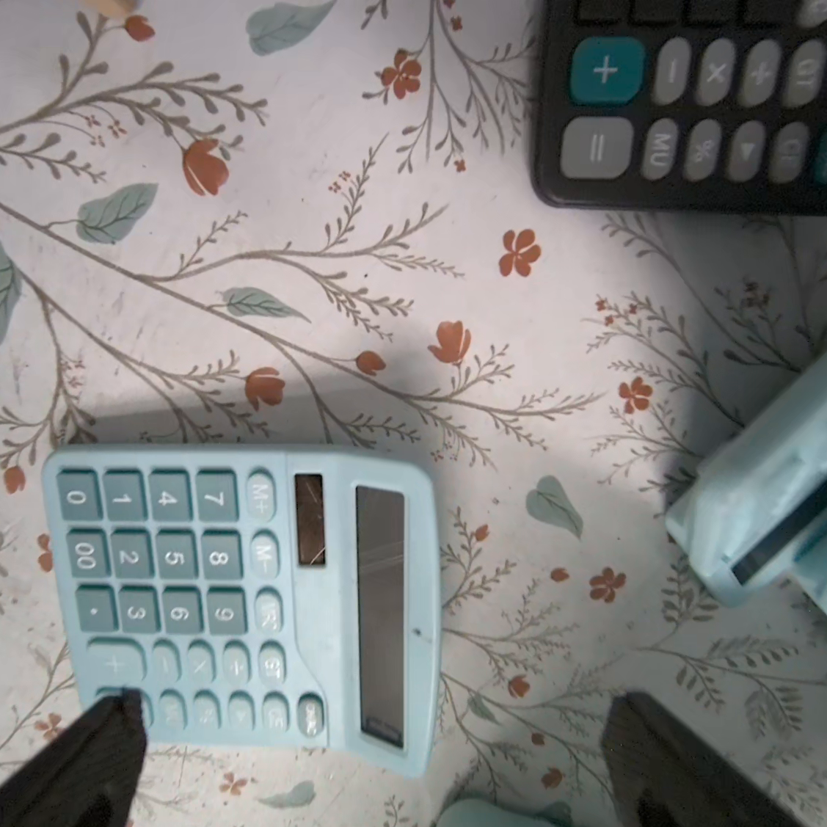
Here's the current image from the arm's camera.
Question: you're the gripper. is the black calculator less than 300 mm from your fingertips?
Answer: Yes.

